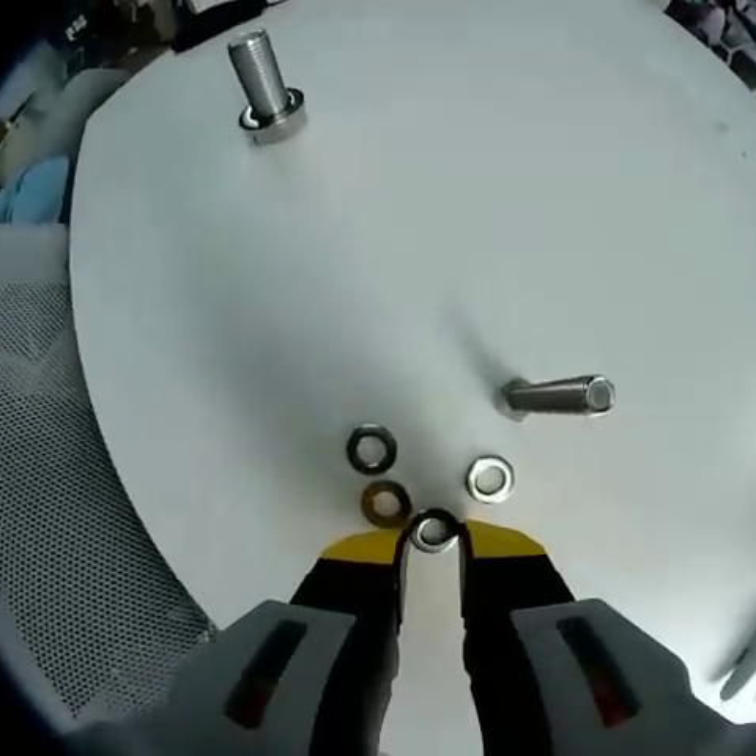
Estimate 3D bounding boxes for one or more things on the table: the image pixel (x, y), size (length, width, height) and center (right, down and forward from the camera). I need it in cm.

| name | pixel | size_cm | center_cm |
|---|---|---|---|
| silver metal bolt | [591, 394] | [1.5, 1.0, 5.8] | [4.9, 0.6, 9.0] |

